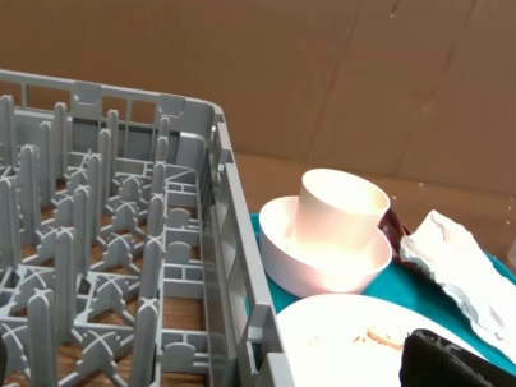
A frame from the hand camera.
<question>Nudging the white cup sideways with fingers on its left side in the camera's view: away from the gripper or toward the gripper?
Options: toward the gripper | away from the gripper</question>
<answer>away from the gripper</answer>
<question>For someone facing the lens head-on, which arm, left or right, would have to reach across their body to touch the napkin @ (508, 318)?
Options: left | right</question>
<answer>right</answer>
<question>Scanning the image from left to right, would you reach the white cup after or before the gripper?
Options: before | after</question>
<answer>after</answer>
